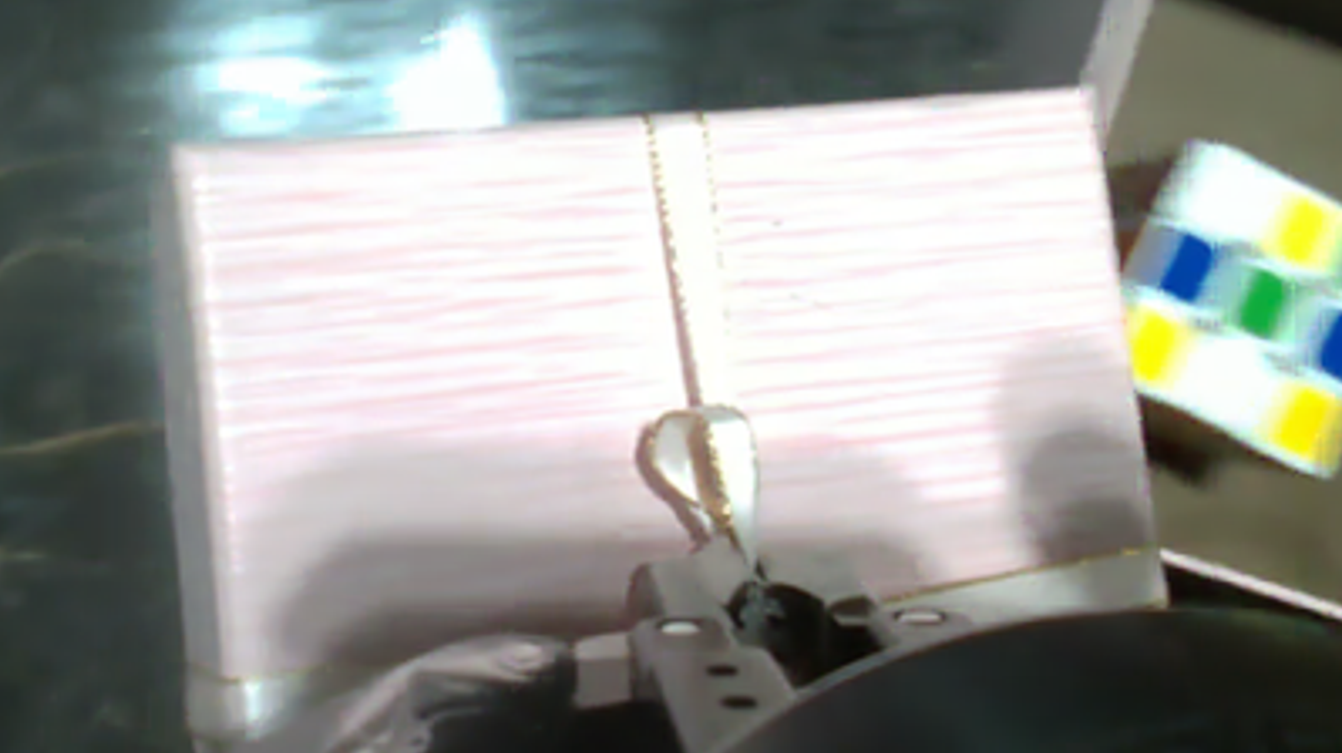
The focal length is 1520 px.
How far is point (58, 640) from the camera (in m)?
0.365
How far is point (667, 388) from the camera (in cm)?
18.5
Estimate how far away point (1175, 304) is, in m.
0.324
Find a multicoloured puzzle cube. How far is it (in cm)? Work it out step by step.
Location: (1279, 284)
Edge pixels: (1204, 420), (1319, 192)
Size in pixels = sqrt((1319 - 1204)^2 + (420 - 192)^2) = 255 px
Physical size: about 5.5 cm
Distance from the camera = focal length * physical size / size in pixels = 1520 * 5.5 / 255 = 32.8 cm
